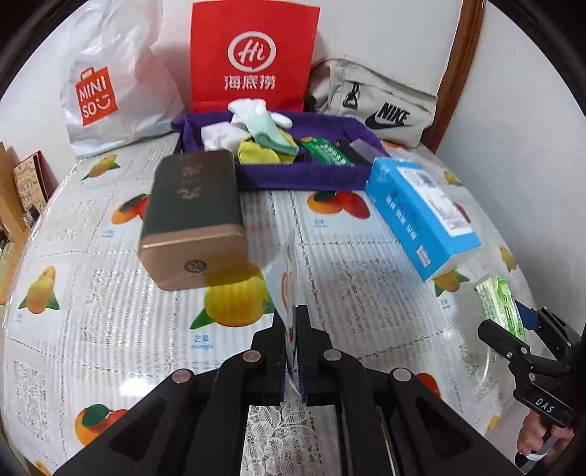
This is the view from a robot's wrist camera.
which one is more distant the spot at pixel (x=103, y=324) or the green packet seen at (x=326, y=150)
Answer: the green packet seen at (x=326, y=150)
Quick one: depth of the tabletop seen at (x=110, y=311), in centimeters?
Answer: approximately 14.9 centimeters
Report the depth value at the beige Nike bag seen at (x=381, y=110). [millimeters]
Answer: approximately 390 millimeters
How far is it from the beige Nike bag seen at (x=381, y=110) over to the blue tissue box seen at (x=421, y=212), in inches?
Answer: approximately 13.1 inches
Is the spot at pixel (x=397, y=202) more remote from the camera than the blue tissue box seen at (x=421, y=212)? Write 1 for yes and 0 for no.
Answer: 1
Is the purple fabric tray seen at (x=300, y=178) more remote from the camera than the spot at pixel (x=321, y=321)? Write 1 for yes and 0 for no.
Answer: 1
